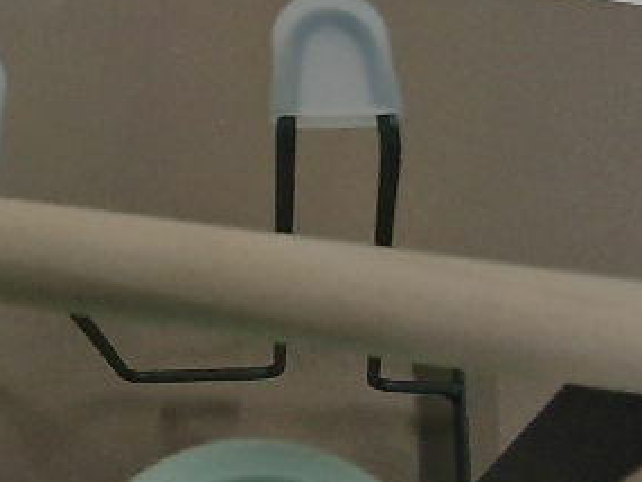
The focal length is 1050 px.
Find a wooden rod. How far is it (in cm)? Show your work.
Position in the image: (417, 307)
Edges: (57, 306), (70, 208)
Apparent size = √((70 - 57)² + (306 - 208)²) = 99 px
Actual size ≈ 1.3 cm
Depth = focal length · actual size / apparent size = 1050 · 1.3 / 99 = 13.8 cm
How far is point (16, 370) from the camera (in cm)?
30.5
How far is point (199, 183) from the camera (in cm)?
33.6
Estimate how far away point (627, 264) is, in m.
0.32
